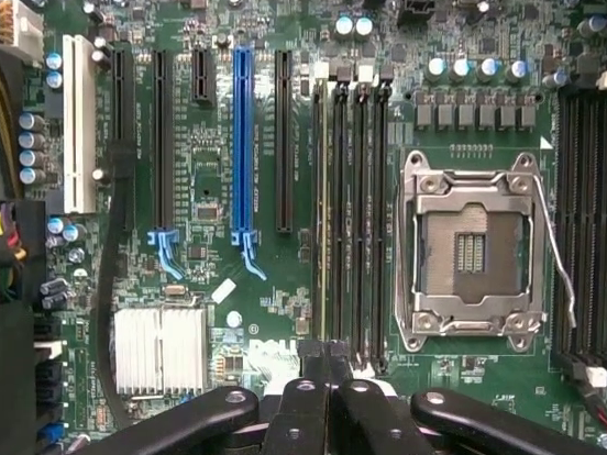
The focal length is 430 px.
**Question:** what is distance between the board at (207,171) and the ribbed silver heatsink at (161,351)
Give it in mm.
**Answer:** 94 mm

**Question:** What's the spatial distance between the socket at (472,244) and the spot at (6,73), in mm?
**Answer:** 247 mm

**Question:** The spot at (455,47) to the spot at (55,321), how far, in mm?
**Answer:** 249 mm

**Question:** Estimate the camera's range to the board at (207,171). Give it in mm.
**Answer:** 222 mm

